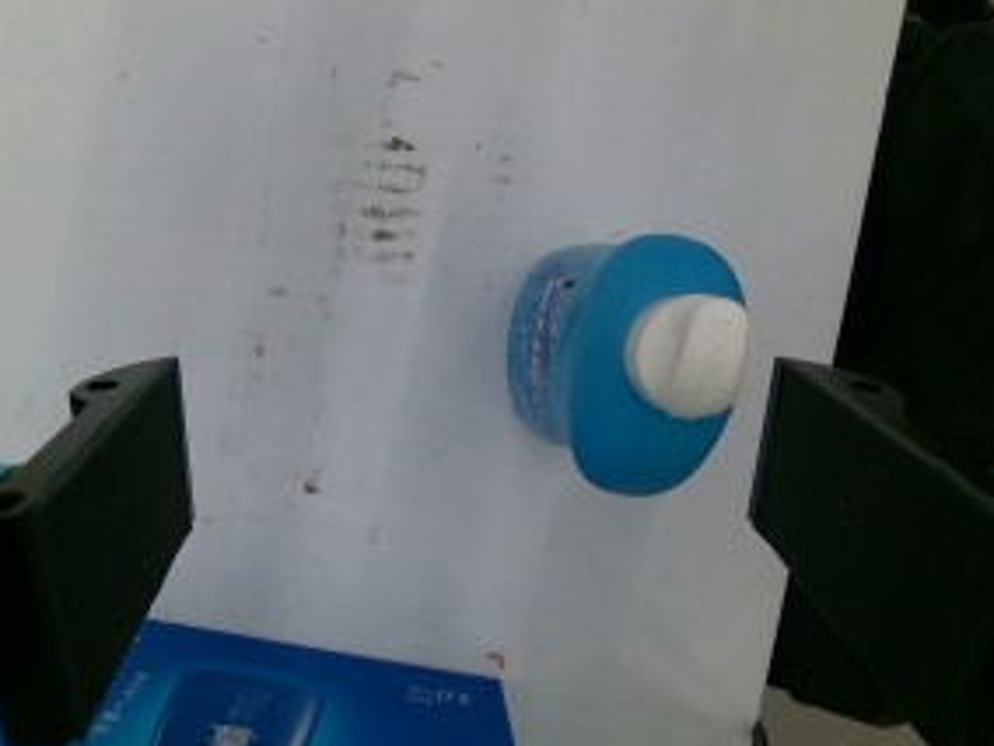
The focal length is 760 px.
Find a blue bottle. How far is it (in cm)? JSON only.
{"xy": [631, 330], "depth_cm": 21.3}
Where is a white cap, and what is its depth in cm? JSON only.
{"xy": [691, 330], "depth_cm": 19.2}
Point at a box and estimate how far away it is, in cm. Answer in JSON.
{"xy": [243, 723], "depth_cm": 32.2}
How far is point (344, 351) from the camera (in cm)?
39.2
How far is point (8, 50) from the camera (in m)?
0.381
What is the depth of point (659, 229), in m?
0.382
